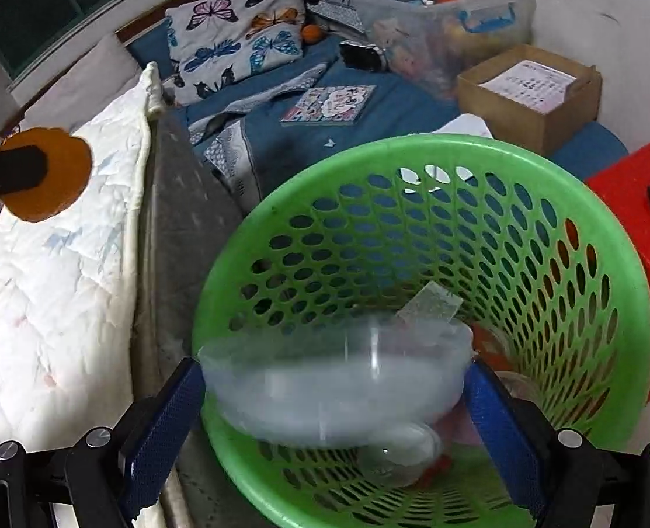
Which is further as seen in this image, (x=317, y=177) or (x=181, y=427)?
(x=317, y=177)

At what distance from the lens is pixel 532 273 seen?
258mm

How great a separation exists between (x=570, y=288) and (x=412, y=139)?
16.1 centimetres

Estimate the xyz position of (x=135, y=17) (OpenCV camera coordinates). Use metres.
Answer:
(-1.168, -1.502, 1.592)

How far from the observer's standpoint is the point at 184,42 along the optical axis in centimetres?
121.0

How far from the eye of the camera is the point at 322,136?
785 millimetres

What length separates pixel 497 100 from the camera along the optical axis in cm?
53.7

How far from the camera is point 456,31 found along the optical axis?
23.04 inches

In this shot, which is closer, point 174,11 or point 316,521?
point 316,521

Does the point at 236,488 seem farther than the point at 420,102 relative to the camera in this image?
No

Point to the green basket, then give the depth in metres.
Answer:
(617, 261), 0.154 metres

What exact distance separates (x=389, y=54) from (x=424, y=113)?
24.4 centimetres

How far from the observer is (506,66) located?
25.20 inches

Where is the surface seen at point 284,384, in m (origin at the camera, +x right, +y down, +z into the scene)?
(-0.015, 0.043, 0.123)

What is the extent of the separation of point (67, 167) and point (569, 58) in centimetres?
88.0

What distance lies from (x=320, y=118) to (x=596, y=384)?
816 millimetres

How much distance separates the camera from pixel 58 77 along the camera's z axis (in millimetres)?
1399

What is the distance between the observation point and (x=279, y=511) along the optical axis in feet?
0.444

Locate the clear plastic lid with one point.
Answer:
[330, 385]
